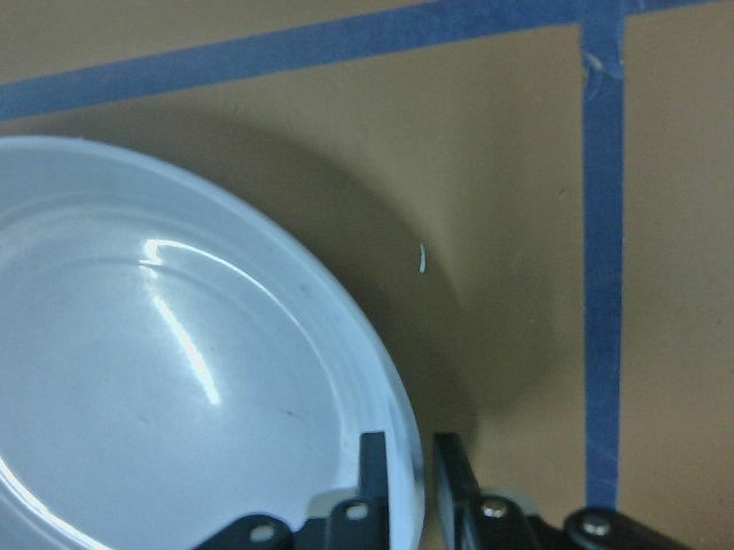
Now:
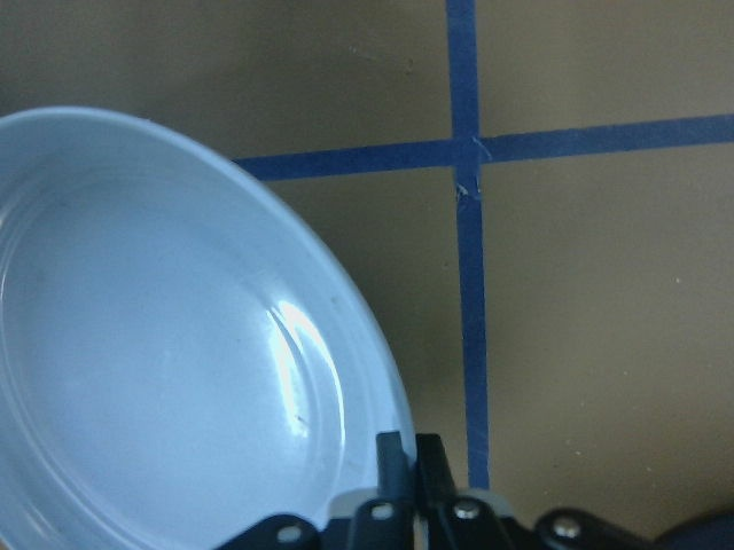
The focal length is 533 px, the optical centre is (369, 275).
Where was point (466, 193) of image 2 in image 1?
[599, 68]
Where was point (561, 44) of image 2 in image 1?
out of view
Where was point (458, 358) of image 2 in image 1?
[576, 340]
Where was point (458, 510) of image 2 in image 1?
on the gripper
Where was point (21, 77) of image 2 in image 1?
out of view
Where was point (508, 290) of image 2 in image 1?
[662, 229]
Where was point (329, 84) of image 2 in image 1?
out of view
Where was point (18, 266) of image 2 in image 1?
out of view
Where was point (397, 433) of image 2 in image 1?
on the gripper
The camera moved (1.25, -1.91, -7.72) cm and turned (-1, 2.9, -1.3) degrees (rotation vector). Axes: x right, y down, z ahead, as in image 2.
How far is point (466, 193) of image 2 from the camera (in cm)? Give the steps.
Match in image 1: (599, 68)
Lens distortion: small
Corrected for the turn = (599, 68) rotated by (1, -2.9, 1.3) degrees = (574, 66)
Parallax in y = 66 − 193 = -127 px
Pixels from centre = 66 − 275 = -209 px
Depth = (focal length × move down − pixels from centre × move ahead) / parallax = (533 × (-1.91) − (-209) × (-7.72)) / (-127) = (-1018.03 − 1613.48) / (-127) = -2631.51 / (-127) = 20.7 cm
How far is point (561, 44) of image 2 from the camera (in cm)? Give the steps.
Match in image 1: out of view, so can't triangulate
Estimated depth ≈ 18.6 cm
